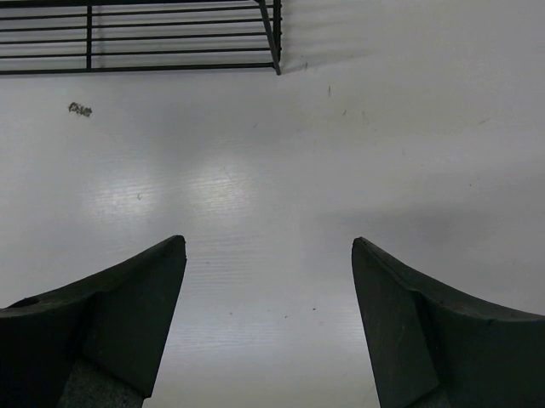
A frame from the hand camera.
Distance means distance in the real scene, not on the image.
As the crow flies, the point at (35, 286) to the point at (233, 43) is 0.37 meters.
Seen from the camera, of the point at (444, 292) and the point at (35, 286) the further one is the point at (35, 286).
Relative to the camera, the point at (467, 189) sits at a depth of 0.35 meters.
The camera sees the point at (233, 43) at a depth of 0.36 meters.
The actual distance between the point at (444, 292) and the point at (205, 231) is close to 0.32 meters.
